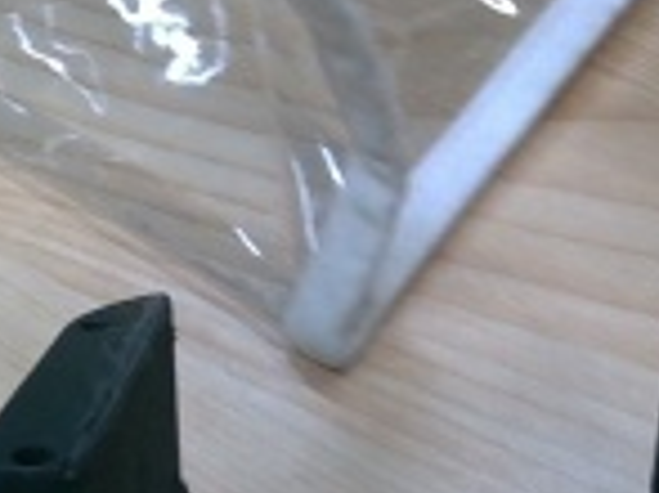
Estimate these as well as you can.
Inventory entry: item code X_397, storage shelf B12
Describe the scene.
A clear, shiny plastic item with a pale grey-white strip along one edge lies on a light wood-grain surface. A black gripper finger shows at the lower left. The image is somewhat blurry, and light glints off the plastic.
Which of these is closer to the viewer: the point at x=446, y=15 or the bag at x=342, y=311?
The bag at x=342, y=311, it seems.
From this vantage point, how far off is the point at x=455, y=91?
Around 17.9 cm.
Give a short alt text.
Clear plastic pouch on a wood-grain surface
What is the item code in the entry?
X_397
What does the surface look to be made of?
It appears to be made of light wood, or something with a wood-grain finish.
